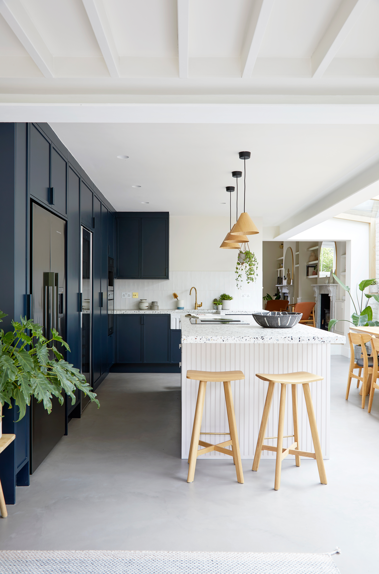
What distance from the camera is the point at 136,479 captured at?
2.57 m

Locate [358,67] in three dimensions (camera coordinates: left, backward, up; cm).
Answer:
(-87, -199, 113)

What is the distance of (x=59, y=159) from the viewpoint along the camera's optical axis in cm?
319

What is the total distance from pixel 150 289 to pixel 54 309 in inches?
141

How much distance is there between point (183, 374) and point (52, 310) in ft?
3.66

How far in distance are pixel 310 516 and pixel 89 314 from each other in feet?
9.59

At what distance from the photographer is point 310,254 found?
10.2m

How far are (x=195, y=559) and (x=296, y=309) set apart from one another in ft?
24.1

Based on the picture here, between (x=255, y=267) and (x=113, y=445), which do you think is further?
(x=255, y=267)

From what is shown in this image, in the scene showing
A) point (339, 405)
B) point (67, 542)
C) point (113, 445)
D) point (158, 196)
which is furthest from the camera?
point (158, 196)

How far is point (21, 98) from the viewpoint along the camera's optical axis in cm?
209

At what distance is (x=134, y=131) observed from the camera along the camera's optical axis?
304cm

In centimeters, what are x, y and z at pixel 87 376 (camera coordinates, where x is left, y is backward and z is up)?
(112, -425, -99)

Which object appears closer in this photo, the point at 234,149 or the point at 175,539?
the point at 175,539

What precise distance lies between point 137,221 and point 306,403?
4458 millimetres

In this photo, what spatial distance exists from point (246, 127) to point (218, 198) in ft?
7.59

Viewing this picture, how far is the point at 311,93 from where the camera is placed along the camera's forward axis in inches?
82.5

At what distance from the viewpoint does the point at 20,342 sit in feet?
7.86

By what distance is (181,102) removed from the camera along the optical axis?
2.09m

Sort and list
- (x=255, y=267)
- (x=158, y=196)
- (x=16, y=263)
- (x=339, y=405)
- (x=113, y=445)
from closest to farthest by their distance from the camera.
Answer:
(x=16, y=263), (x=113, y=445), (x=339, y=405), (x=158, y=196), (x=255, y=267)

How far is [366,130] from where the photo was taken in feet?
9.75

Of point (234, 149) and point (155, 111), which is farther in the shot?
point (234, 149)

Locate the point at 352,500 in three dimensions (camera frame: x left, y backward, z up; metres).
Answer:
(-0.98, -2.32, -1.28)
